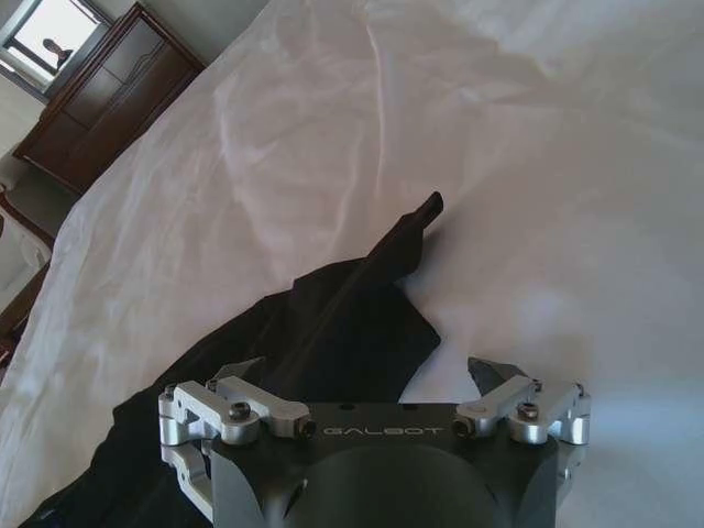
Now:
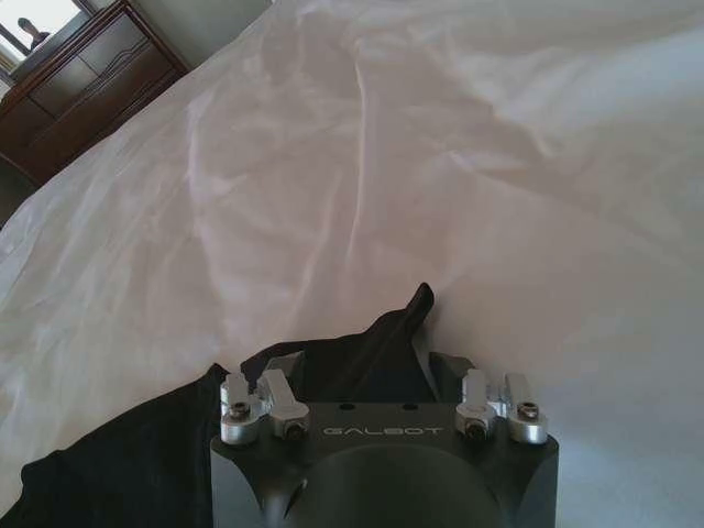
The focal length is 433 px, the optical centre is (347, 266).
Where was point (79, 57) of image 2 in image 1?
[104, 68]
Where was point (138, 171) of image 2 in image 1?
[175, 158]
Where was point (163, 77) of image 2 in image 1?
[183, 76]
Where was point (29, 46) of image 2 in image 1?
[55, 65]
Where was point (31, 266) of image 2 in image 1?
[92, 256]
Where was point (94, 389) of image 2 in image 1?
[166, 339]
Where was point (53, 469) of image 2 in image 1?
[144, 400]
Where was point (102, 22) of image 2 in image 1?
[121, 31]
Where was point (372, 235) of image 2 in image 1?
[396, 171]
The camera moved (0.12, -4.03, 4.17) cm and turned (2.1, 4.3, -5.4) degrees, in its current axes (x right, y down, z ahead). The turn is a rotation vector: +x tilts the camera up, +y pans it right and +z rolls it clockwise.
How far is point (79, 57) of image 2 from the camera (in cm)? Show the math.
Match in image 1: (104, 68)
Lens distortion: small
Without the rotation = (104, 68) rotated by (-2.1, -4.3, 5.4) degrees = (84, 55)
Disparity in x = 84 − 79 = 5 px, too small to triangulate
Estimated depth ≈ 230.1 cm
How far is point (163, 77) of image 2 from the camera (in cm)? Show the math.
Match in image 1: (183, 76)
Lens distortion: small
Without the rotation = (183, 76) rotated by (-2.1, -4.3, 5.4) degrees = (166, 73)
Disparity in y = 73 − 77 = -4 px, too small to triangulate
Estimated depth ≈ 247.8 cm
